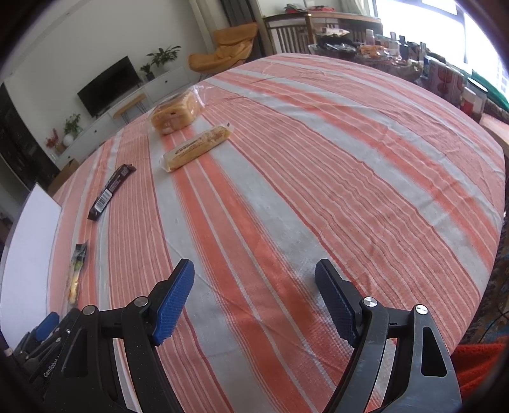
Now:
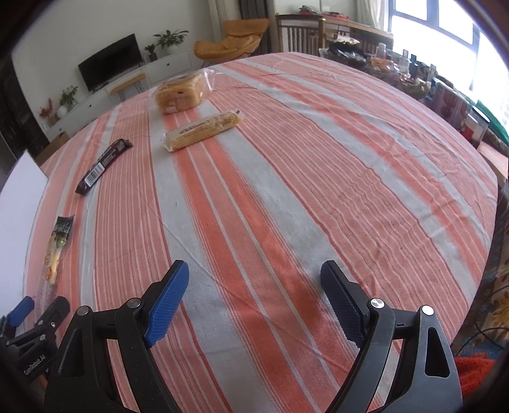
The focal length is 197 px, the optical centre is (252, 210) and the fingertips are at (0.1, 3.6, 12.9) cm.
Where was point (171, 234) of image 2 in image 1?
[173, 250]
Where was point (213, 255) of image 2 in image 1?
[210, 266]
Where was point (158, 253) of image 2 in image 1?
[163, 268]
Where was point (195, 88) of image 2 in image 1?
[186, 106]
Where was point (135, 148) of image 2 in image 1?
[138, 171]
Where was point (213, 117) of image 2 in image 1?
[205, 133]
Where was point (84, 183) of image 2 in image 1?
[95, 209]
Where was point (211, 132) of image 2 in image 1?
[204, 148]
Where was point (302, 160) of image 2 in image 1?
[291, 164]
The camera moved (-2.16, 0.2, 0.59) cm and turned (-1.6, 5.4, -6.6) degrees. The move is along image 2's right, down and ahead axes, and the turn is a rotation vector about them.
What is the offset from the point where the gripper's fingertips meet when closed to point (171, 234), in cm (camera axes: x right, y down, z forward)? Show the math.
Match in image 1: (173, 250)
Lens distortion: small
Corrected for the turn = (173, 250) rotated by (1.6, -5.4, 6.6) degrees = (147, 235)
Shift in x = 147 - 171 = -24 px
Pixels from centre = 147 - 252 = -105 px
Depth = (focal length * move right - pixels from centre * move ahead) / shift = (197 * (-2.16) - (-105) * 0.59) / (-24) = (-425.52 - (-61.95)) / (-24) = -363.57 / (-24) = 15.1 cm
Right of the camera ~ -6.6 cm
Down from the camera ~ 2.0 cm
Offset = (right, down, depth) - fingertips = (-6.6, 2.0, 15.1) - (0.1, 3.6, 12.9) = (-6.7, -1.6, 2.2) cm
Would closing now pinch that exact spot? no
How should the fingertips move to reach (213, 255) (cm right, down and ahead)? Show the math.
Match in image 1: (210, 266)
Lens distortion: small
Corrected for the turn = (210, 266) rotated by (1.6, -5.4, 6.6) degrees = (185, 255)
Shift in x = 185 - 213 = -28 px
Pixels from centre = 185 - 252 = -67 px
Depth = (focal length * move right - pixels from centre * move ahead) / shift = (197 * (-2.16) - (-67) * 0.59) / (-28) = (-425.52 - (-39.53)) / (-28) = -385.99 / (-28) = 13.8 cm
Right of the camera = (x - centre x) * depth / focal length = (213 - 252) * 13.8 / 197 = -2.7 cm
Down from the camera = (y - centre y) * depth / focal length = (255 - 210) * 13.8 / 197 = 3.2 cm
Offset = (right, down, depth) - fingertips = (-2.7, 3.2, 13.8) - (0.1, 3.6, 12.9) = (-2.8, -0.4, 0.9) cm
Would closing now pinch that exact spot? maybe
